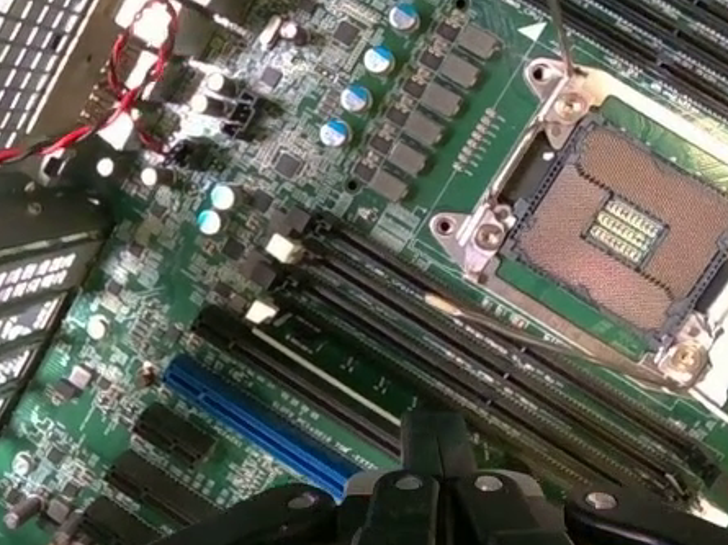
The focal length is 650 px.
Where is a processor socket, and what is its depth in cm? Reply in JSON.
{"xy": [627, 231], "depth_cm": 19.8}
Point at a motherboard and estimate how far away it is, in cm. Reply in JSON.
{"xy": [573, 195], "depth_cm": 19.8}
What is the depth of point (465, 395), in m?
0.205
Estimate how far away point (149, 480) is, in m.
0.218
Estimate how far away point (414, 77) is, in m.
0.204
